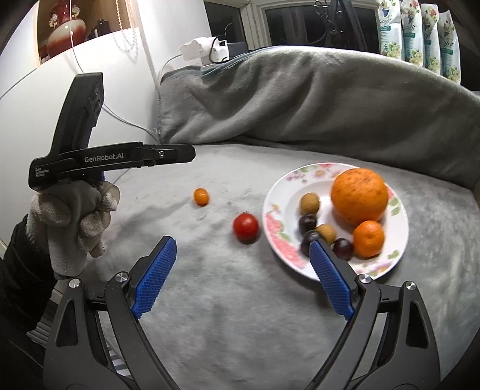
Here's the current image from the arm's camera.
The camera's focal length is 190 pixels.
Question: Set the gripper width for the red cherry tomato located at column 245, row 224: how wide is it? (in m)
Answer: 0.029 m.

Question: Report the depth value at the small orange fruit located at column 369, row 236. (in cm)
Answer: 14.3 cm.

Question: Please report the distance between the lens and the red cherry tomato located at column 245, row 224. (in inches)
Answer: 8.1 in.

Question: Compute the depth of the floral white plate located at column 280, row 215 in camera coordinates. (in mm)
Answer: 209 mm.

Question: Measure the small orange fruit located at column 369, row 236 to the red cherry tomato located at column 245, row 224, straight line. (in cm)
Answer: 13.4 cm.

